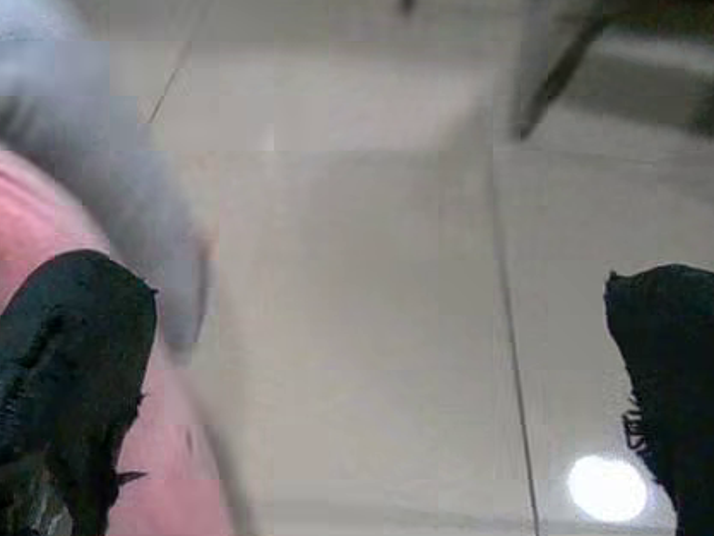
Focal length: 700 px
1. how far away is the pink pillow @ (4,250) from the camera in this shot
0.457 meters
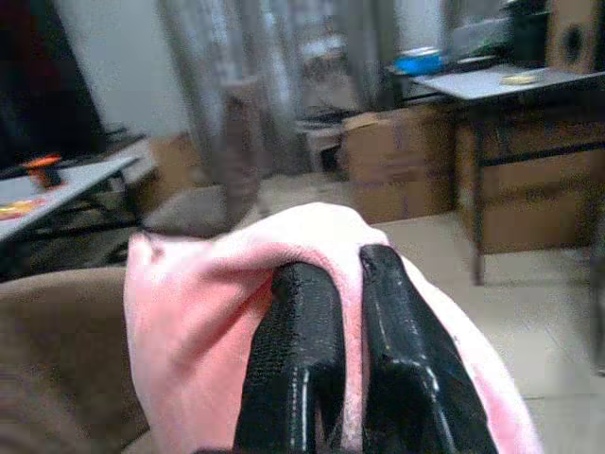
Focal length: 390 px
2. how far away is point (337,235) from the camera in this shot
0.086 meters
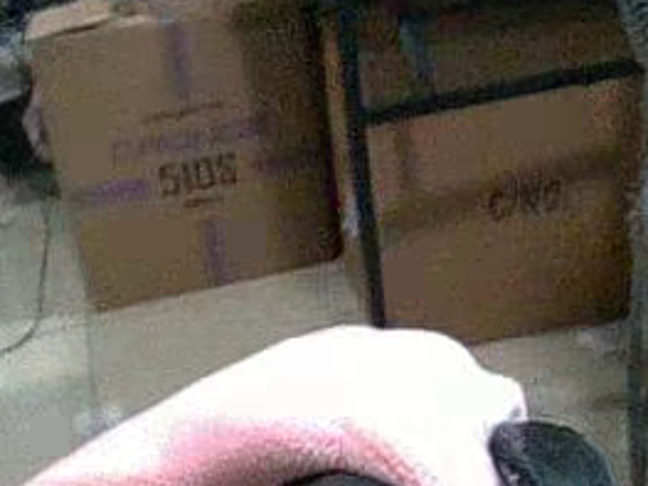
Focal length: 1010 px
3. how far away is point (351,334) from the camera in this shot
0.106 meters
